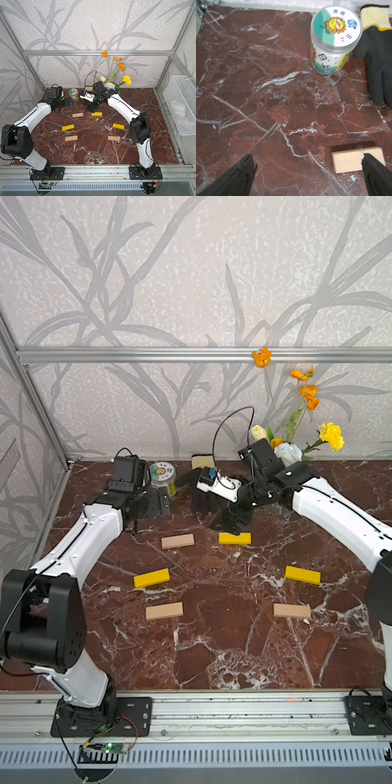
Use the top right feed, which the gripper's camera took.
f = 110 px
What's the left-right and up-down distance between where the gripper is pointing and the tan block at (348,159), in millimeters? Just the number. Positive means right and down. 72, 91
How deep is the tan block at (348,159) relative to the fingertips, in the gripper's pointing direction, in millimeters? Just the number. 64
